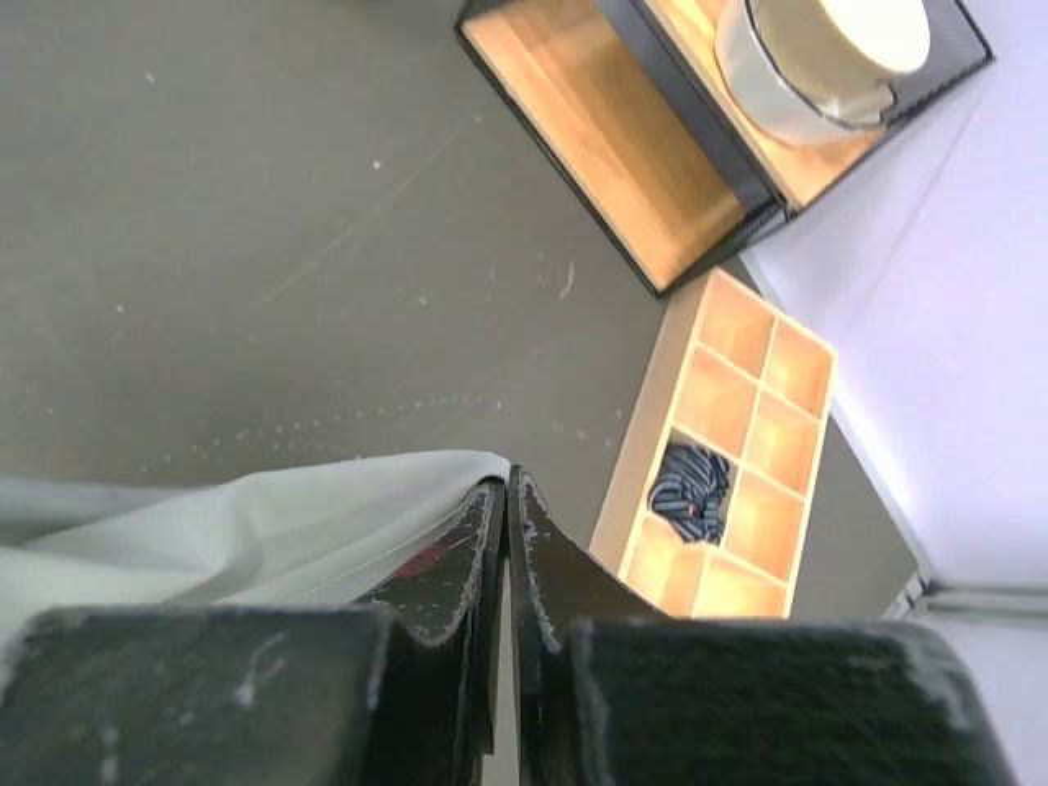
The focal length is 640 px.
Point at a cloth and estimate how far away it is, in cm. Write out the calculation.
Location: (693, 483)
Endpoints: (683, 539), (695, 446)
Size in the image = √((695 − 683)² + (539 − 446)²) = 94 px
Actual size ≈ 7.4 cm
Depth = focal length × actual size / size in the image = 640 × 7.4 / 94 = 50.4 cm
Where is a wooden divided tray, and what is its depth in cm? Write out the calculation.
Location: (737, 383)
Endpoints: (630, 421), (814, 481)
Size in the image = √((814 − 630)² + (481 − 421)²) = 194 px
Actual size ≈ 16.9 cm
Depth = focal length × actual size / size in the image = 640 × 16.9 / 194 = 55.8 cm
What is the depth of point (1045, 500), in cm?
57.1
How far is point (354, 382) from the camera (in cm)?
45.1
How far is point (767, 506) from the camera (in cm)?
55.6
